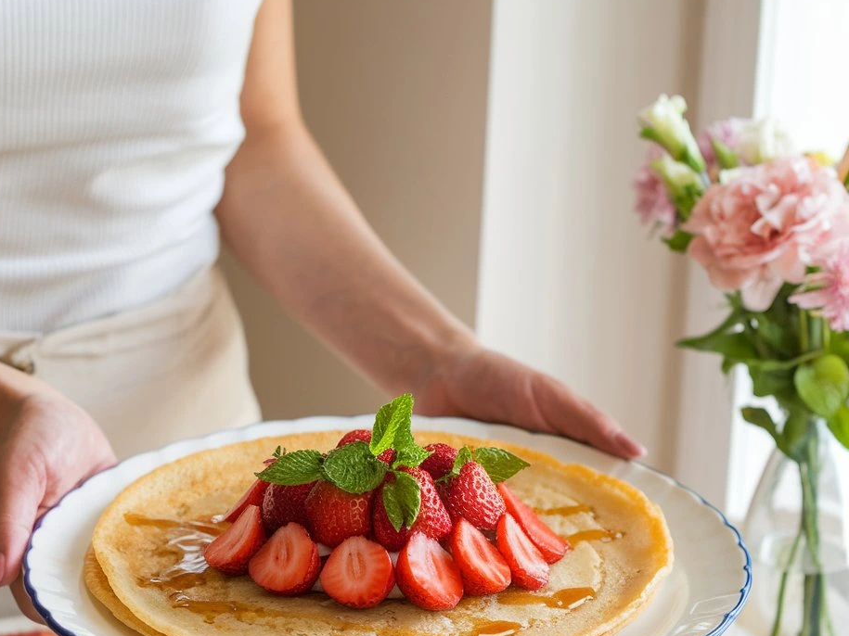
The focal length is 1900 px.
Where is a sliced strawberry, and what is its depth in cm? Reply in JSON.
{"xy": [428, 575], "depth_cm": 77.1}
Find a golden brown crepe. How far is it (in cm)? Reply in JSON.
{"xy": [389, 627], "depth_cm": 76.4}
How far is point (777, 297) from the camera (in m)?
0.933
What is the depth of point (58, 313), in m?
1.025
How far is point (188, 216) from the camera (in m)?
1.065
